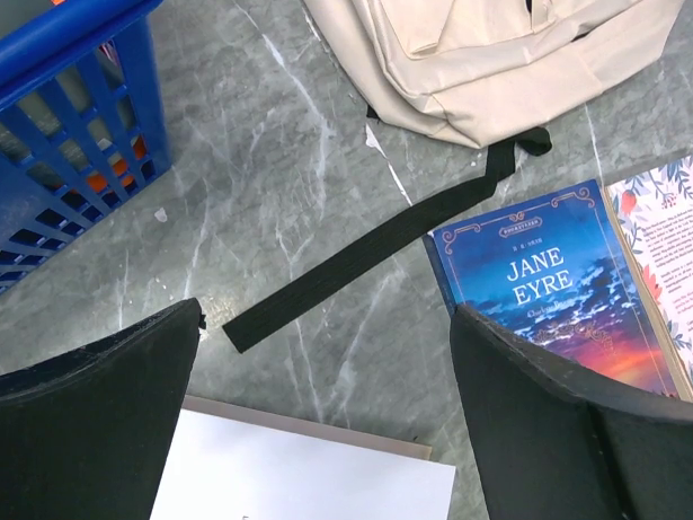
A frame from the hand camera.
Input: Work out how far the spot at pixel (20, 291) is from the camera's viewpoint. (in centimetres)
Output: 30.0 cm.
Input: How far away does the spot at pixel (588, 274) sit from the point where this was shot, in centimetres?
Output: 35.1 cm.
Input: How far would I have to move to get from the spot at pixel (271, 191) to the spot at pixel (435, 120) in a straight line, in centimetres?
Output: 14.5 cm.
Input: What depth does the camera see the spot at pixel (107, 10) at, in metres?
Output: 0.132 m.
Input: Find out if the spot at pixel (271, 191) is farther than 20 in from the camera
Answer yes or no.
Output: No.
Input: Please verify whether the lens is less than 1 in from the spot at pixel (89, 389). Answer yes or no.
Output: No.
